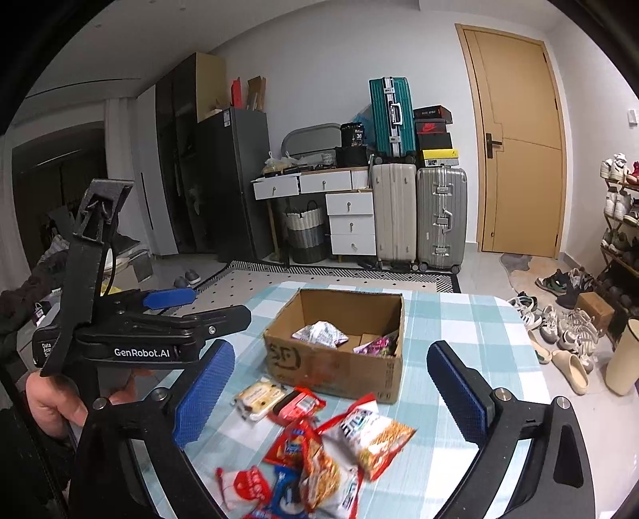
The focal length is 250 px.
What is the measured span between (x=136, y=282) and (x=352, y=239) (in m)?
1.697

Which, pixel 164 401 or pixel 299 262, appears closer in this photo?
pixel 164 401

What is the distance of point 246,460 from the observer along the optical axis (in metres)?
0.269

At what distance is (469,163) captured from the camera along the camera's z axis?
1.838 m

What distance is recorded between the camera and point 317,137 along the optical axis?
211.3 cm

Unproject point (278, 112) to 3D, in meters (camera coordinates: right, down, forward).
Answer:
(-0.549, -1.724, 2.167)

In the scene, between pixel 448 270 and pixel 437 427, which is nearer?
pixel 437 427

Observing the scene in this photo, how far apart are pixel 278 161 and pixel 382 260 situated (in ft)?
4.526

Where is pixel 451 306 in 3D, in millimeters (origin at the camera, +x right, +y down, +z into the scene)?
(315, 87, 576)

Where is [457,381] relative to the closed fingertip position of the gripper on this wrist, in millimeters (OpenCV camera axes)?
(48, 5, -52)

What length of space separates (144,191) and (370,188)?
125.48 inches

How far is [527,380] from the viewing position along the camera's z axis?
31.4 centimetres

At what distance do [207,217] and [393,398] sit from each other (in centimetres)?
273.4

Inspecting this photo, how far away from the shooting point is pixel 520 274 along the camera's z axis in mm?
1645

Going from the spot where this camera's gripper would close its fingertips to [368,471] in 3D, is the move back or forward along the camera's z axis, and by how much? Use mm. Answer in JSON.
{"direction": "forward", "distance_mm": 101}

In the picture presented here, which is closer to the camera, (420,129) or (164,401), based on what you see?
(164,401)

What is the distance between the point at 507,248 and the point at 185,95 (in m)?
3.970

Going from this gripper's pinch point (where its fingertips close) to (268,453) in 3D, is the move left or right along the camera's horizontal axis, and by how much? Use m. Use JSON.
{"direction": "left", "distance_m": 0.088}

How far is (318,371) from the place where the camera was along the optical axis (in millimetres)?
362

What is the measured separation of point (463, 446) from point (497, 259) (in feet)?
7.281

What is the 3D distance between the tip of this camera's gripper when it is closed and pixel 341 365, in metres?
0.234

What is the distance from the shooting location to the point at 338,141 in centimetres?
205.6

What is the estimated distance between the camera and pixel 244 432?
12.48 inches

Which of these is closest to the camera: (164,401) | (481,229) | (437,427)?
(164,401)

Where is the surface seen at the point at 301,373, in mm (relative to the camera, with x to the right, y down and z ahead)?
(-47, 165, 378)

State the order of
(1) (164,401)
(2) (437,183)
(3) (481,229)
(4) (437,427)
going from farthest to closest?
1. (3) (481,229)
2. (2) (437,183)
3. (4) (437,427)
4. (1) (164,401)

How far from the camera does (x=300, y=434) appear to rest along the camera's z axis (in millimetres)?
256
